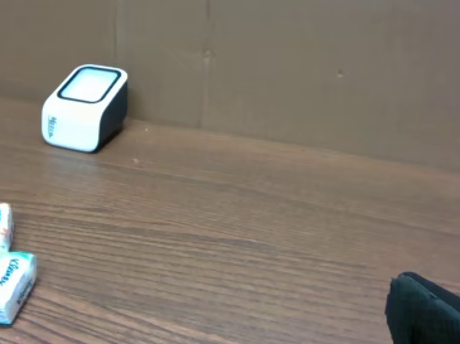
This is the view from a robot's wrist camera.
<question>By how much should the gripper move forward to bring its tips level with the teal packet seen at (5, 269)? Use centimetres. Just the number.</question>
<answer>16.9</answer>
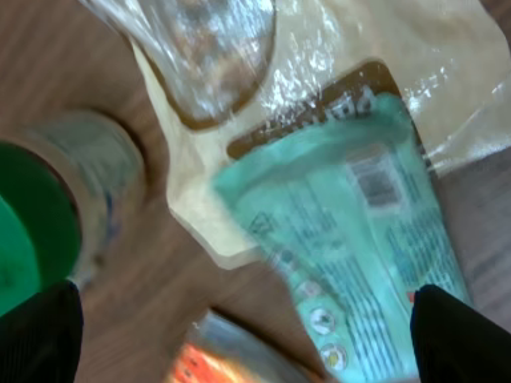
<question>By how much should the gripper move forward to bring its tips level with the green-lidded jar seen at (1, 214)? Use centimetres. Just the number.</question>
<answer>4.3</answer>
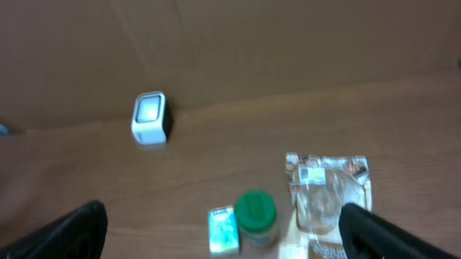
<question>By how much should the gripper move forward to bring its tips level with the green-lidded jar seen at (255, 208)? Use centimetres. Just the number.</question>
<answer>20.4</answer>
